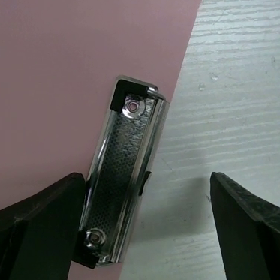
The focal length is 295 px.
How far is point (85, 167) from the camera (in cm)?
15.3
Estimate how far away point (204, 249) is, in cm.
16.5
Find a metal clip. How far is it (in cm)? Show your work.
Location: (126, 166)
Endpoints: (90, 268), (147, 83)
Size in pixels = √((147 − 90)² + (268 − 83)²) = 194 px
True size ≈ 10.2 cm
Depth = focal length × true size ÷ size in pixels = 295 × 10.2 ÷ 194 = 15.5 cm
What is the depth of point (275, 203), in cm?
16.6
